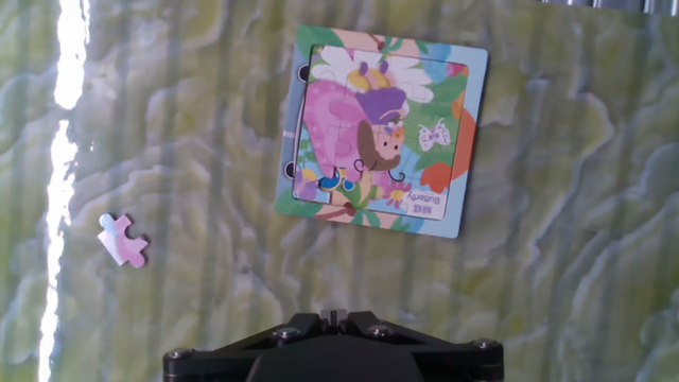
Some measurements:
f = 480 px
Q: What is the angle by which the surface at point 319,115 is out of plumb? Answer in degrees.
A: 89°
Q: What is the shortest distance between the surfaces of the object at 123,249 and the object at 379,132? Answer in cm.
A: 10.9 centimeters
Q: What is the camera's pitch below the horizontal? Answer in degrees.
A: 85°
